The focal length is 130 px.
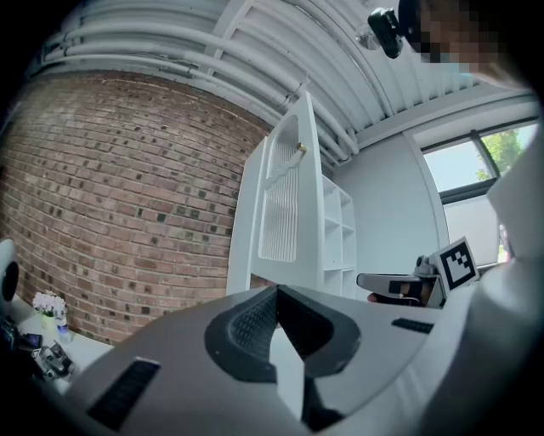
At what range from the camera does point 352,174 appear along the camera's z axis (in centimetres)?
147.4

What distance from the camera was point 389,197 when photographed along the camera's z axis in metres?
1.084

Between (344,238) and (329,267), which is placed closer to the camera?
(329,267)

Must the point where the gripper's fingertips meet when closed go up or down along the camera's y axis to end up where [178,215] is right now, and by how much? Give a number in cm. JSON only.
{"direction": "up", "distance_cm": 7.2}

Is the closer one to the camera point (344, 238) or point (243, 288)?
point (243, 288)

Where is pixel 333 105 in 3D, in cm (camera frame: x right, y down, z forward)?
(68.1, -127.8, 108.3)

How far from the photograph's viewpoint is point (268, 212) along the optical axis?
44.5cm

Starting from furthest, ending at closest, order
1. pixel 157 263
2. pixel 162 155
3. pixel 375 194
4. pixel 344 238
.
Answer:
1. pixel 375 194
2. pixel 344 238
3. pixel 162 155
4. pixel 157 263

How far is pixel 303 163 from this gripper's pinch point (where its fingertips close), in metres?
0.271

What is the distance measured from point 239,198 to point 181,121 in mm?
680

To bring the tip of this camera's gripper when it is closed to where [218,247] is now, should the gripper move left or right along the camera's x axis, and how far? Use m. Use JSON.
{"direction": "left", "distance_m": 0.303}

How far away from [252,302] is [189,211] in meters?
0.686

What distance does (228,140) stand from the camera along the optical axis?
80.5 centimetres

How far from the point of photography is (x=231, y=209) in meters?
0.741

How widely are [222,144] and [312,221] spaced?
847 mm

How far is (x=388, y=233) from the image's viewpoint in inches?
41.27

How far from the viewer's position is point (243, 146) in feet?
2.866

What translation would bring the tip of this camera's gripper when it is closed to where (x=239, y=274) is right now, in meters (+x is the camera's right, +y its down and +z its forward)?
(-0.143, 0.171, 0.370)

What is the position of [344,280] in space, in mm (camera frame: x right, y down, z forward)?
(627, 543, 976)

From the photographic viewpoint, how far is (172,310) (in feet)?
1.486

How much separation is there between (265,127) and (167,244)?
47.64 inches

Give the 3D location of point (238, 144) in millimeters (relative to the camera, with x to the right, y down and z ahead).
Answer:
(-255, -546, 850)

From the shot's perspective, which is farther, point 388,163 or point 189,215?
point 388,163

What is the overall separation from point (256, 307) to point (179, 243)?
2.178 ft

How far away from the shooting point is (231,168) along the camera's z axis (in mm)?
786

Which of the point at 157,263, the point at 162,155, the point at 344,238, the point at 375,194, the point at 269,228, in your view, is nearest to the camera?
the point at 269,228

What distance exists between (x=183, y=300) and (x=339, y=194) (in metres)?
1.233
